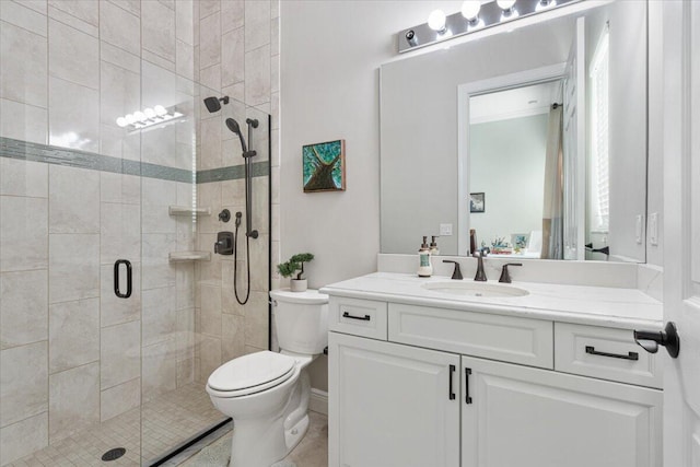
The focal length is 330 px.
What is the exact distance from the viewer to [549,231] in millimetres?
1506

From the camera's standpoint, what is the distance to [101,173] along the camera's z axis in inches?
79.2

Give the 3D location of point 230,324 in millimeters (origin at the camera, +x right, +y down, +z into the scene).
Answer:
(-820, 622, 2271)

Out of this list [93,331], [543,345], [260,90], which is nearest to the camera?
[543,345]

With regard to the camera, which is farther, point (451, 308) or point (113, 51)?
point (113, 51)

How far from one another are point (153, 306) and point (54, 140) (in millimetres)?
1084

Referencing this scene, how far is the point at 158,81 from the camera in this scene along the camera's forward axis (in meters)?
2.10

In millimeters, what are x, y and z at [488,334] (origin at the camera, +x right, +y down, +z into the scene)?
(466, 339, 1117)

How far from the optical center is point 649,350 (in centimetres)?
64

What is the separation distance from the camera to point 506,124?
1.59 meters

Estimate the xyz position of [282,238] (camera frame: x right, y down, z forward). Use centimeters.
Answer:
(-46, 4, 229)

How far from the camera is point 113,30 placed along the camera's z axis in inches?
86.0

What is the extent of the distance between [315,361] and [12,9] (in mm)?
2546

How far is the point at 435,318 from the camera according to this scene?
47.7 inches

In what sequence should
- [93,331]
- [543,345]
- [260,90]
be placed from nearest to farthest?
1. [543,345]
2. [93,331]
3. [260,90]

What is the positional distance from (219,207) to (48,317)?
3.53ft

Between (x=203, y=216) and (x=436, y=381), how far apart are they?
1701mm

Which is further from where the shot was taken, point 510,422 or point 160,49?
point 160,49

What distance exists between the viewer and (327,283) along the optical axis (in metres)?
2.12

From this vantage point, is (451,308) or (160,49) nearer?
(451,308)

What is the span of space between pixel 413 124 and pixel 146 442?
2.18 meters

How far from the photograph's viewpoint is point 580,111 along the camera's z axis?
1.44 m

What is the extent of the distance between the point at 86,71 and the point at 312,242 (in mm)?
1706
